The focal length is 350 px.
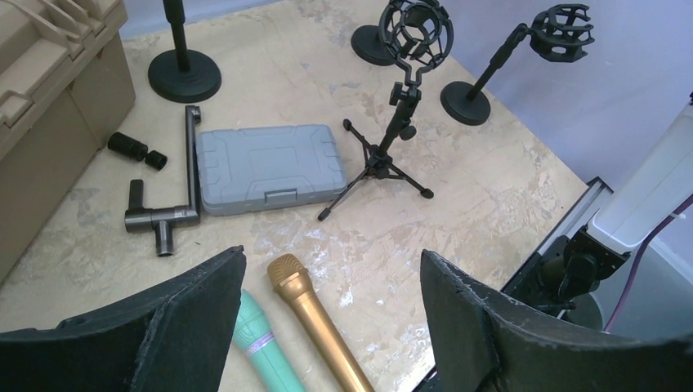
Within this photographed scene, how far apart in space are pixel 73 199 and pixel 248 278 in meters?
0.24

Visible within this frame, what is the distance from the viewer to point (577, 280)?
47.4 cm

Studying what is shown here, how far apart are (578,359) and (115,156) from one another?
1.856 ft

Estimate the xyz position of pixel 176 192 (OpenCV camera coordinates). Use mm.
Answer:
(-242, -9, 480)

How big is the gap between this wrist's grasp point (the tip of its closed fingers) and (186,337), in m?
0.07

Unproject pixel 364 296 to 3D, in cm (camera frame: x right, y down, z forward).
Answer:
(1.8, 13.3, 48.3)

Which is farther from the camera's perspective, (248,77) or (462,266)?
(248,77)

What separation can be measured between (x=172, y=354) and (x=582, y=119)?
2.663ft

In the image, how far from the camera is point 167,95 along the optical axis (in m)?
0.54

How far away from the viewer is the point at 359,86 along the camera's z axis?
2.216 feet

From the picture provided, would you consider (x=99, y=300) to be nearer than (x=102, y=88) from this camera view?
Yes

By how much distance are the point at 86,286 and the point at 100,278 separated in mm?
16

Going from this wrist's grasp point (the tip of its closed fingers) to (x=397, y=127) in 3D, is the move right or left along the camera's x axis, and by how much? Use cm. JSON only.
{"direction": "right", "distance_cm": 6.6}

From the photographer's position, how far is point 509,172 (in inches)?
26.49

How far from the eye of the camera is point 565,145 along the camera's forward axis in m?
0.74

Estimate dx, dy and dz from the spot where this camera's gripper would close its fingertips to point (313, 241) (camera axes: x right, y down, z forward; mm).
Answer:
(-47, 36, 352)

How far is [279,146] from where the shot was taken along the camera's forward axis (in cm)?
50.3

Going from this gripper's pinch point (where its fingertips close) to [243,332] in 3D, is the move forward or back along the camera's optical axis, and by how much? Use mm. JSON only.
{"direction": "forward", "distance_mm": 237}

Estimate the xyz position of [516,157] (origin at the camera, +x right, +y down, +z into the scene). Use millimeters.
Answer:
(329, -84, 700)

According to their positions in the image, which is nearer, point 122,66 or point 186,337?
point 186,337

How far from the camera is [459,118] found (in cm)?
69.8

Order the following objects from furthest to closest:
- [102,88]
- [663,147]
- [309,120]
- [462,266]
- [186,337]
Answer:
[309,120], [462,266], [102,88], [663,147], [186,337]

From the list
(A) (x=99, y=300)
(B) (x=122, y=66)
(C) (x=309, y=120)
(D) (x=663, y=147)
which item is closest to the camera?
(D) (x=663, y=147)

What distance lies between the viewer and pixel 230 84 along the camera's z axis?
1.948ft

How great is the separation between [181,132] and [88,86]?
0.442 feet

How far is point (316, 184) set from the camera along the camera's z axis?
490 millimetres

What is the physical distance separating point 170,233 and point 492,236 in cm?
48.9
